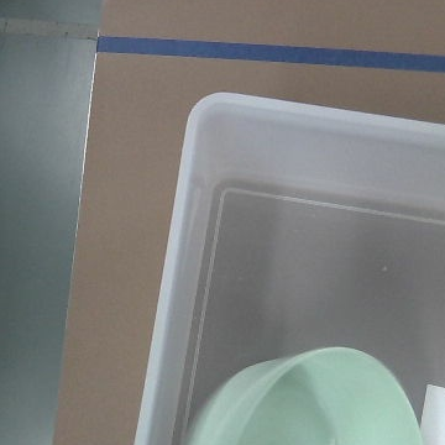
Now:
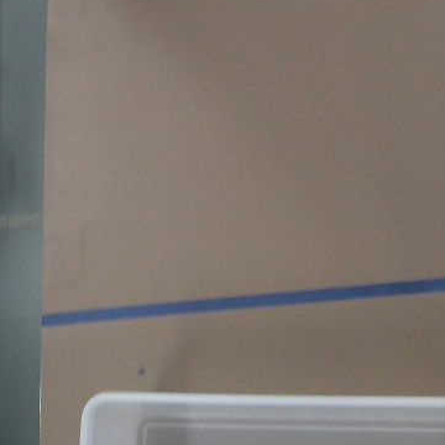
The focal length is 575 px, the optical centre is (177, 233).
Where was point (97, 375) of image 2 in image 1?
[163, 119]
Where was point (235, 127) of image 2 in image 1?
out of view
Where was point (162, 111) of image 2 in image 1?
out of view
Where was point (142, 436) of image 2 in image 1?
[212, 199]
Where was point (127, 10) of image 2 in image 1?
out of view
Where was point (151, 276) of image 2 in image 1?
[248, 10]
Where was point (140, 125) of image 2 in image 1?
out of view
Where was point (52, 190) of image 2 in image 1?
out of view
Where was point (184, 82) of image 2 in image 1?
out of view
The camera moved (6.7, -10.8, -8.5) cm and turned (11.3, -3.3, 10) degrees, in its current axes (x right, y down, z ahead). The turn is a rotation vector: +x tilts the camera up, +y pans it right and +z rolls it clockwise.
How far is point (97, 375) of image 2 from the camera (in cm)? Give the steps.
Same point in image 1: (163, 119)
Lens distortion: small
Corrected for the turn = (163, 119) rotated by (-11.3, 3.3, -10) degrees = (187, 235)
Shift in y = 235 - 375 = -140 px
Pixels from centre = 235 - 233 = 2 px
Depth = (focal length * move down - pixels from centre * move ahead) / shift = (575 * (-10.8) - 2 * (-8.5)) / (-140) = (-6210 - (-17)) / (-140) = -6193 / (-140) = 44.2 cm
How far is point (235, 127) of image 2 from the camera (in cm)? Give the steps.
Same point in image 1: out of view, so can't triangulate
Depth: about 48.7 cm
